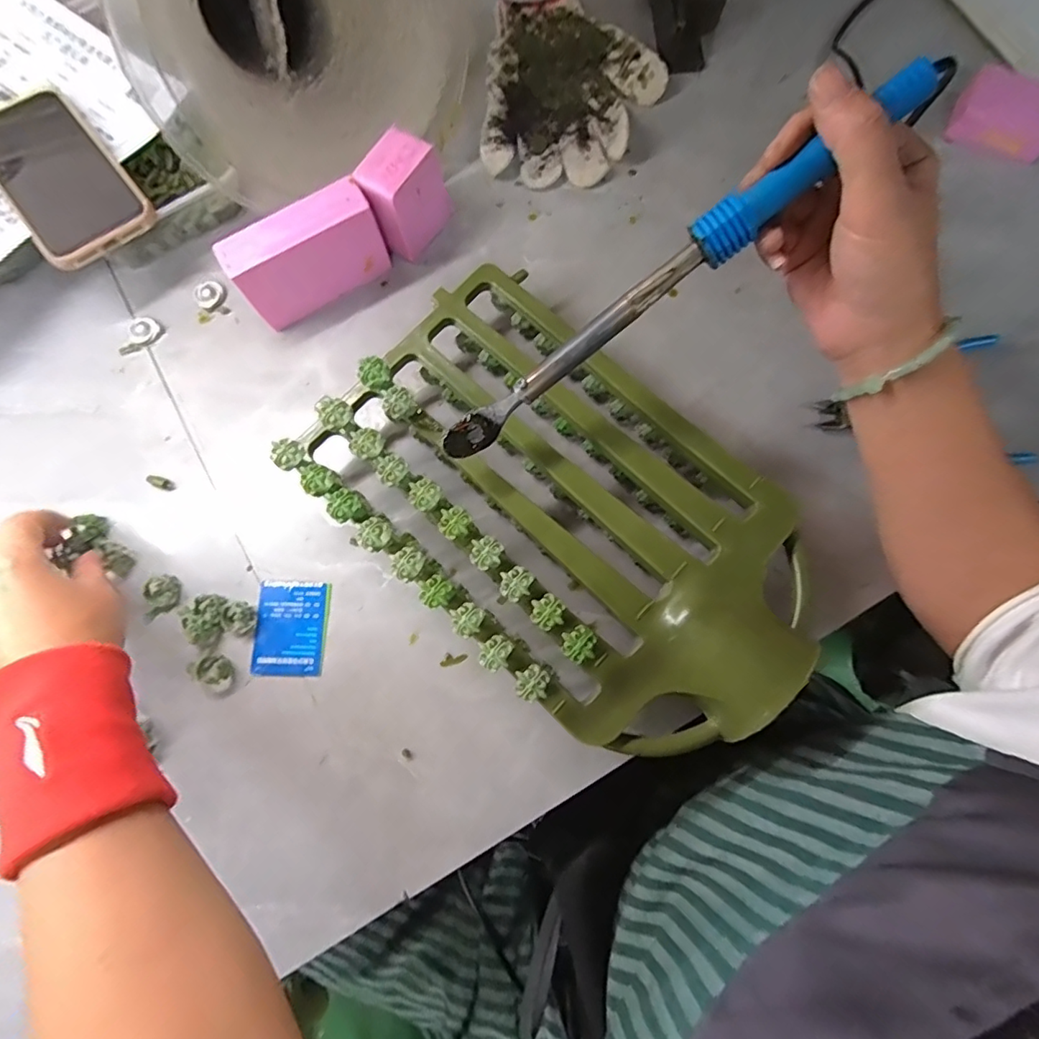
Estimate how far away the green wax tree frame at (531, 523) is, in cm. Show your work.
Edges: (374, 356), (780, 716)
True span parallel to the image plane ≈ 35.4 cm
Apparent span = √((780 - 374)² + (716 - 356)²) = 543 px
Focal length ≈ 540 px
Distance = focal length · true span / apparent span = 540 · 35.4 / 543 = 35.2 cm
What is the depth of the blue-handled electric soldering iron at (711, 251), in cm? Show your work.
Edges: (441, 447), (952, 58)
True span parallel to the image plane ≈ 34.1 cm
Apparent span = √((952 - 441)² + (447 - 58)²) = 642 px
Distance = focal length · true span / apparent span = 540 · 34.1 / 642 = 28.7 cm
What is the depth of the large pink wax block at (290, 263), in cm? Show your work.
Edges: (236, 287), (374, 214)
True span parallel to the image plane ≈ 11.5 cm
Apparent span = √((374 - 236)² + (287 - 214)²) = 156 px
Distance = focal length · true span / apparent span = 540 · 11.5 / 156 = 39.8 cm
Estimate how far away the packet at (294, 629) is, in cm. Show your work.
Edges: (290, 582), (290, 677)
True span parallel to the image plane ≈ 6.6 cm
Apparent span = 677 - 582 = 95 px
Distance = focal length · true span / apparent span = 540 · 6.6 / 95 = 37.5 cm
